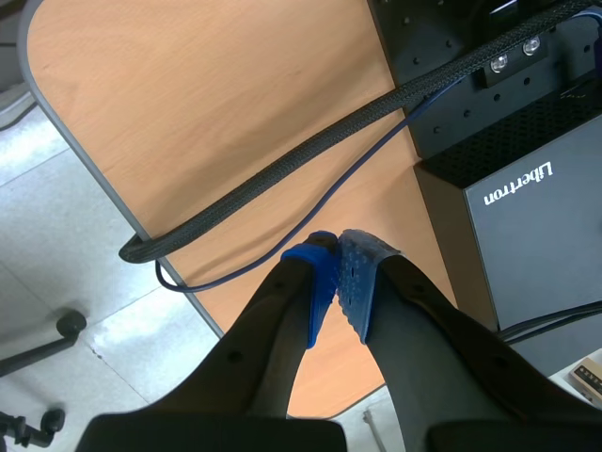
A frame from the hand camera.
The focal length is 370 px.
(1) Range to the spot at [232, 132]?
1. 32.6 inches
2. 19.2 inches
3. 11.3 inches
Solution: 3
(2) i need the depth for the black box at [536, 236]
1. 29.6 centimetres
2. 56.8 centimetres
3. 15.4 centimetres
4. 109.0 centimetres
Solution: 1
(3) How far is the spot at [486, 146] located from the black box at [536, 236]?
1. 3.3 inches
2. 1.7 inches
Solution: 1
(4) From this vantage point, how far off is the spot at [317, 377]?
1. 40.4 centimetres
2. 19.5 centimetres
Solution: 1
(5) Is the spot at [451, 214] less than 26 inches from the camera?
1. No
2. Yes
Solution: 2
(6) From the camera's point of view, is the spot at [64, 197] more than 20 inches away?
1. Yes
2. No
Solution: 1
